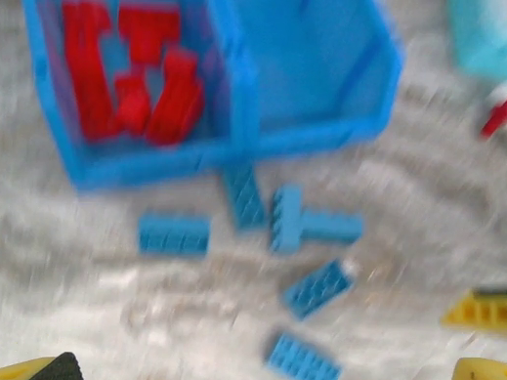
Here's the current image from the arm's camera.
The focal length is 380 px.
To move the light blue lego @ (181, 236) onto the spot of the blue brick @ (294, 358) by the shortest path, which way does it go in the image, right or left?
A. left
B. right

B

Which object has less sideways clearance from the picture's left border, the light blue lego @ (181, 236) or the blue brick @ (294, 358)?
A. the blue brick
B. the light blue lego

B

